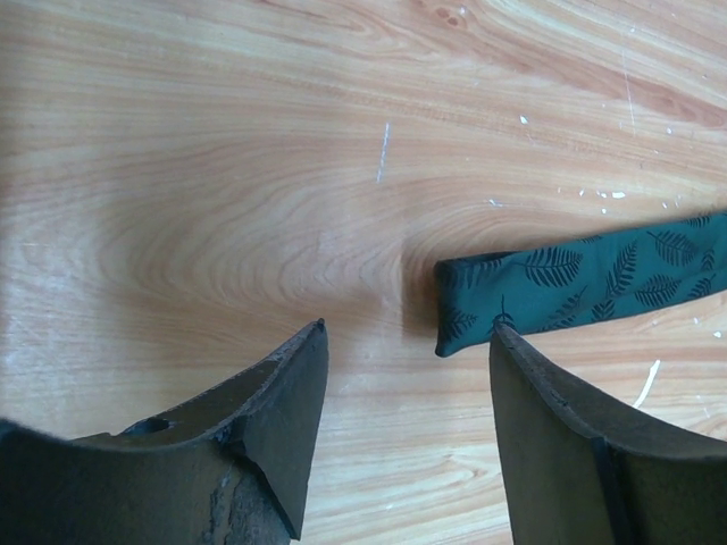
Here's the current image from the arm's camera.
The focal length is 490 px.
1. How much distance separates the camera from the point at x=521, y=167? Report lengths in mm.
211 millimeters.
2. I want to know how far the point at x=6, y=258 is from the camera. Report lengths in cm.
14.2 centimeters.
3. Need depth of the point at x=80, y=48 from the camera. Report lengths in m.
0.146 meters.
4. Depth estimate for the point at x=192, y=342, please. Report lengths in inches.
6.4 inches.
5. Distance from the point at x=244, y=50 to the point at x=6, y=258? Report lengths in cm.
9.2 centimeters.
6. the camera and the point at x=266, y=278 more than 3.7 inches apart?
Yes.
